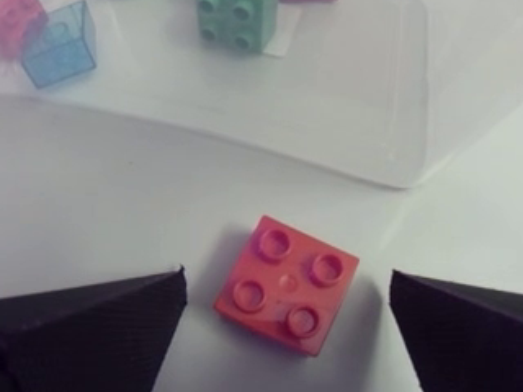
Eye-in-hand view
1. Tell me how wide the red duplo brick seen at column 291, row 276 is. [centimetres] Answer in JSON.
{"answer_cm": 3.1}
2. Camera distance of the container (centimetres)? Answer in JSON.
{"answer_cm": 15.2}
3. distance camera the red duplo brick seen at column 291, row 276
[centimetres] Answer in JSON.
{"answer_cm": 10.1}
